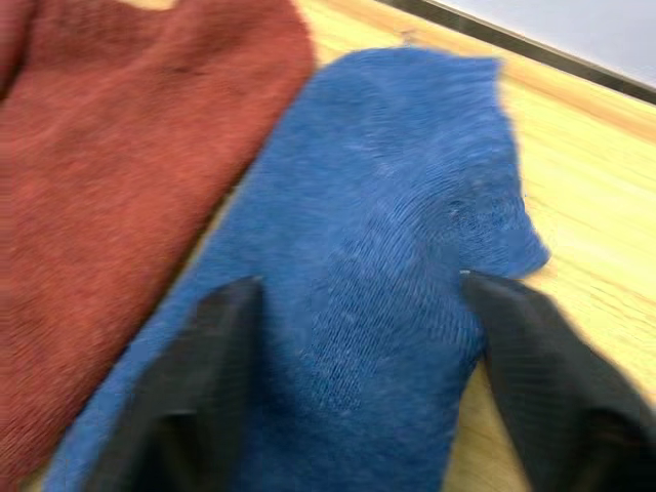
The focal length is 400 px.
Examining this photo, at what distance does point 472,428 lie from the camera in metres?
0.093

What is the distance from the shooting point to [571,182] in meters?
0.132

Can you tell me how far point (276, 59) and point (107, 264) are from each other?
85mm

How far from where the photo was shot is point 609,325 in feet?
0.367

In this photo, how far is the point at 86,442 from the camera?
8.0 cm

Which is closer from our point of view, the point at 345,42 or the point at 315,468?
the point at 315,468

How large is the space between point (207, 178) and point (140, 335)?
4.7 centimetres

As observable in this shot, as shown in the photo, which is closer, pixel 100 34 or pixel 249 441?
pixel 249 441

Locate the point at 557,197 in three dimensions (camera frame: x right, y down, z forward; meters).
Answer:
(0.075, -0.015, 0.129)

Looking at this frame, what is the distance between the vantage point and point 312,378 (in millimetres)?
87

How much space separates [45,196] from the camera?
110 millimetres

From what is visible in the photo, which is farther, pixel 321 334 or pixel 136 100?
pixel 136 100

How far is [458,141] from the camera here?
0.363 ft

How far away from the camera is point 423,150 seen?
11.0 centimetres

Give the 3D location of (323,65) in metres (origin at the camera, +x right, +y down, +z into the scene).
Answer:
(-0.002, -0.064, 0.143)

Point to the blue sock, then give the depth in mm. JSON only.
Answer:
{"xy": [349, 256], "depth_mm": 92}

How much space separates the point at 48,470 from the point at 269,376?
1.95 inches

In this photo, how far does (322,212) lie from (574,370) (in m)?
0.065
